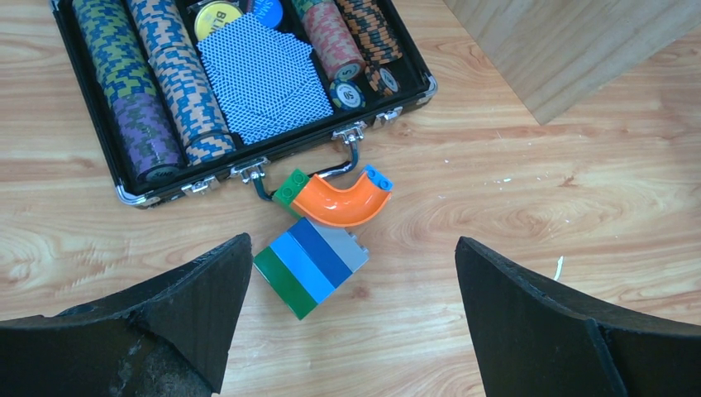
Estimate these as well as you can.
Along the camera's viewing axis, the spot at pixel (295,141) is 0.315 m out.
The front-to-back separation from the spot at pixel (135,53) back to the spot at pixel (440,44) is 0.104 m.
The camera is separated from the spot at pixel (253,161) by 0.304 m.
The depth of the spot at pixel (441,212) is 0.361 m.
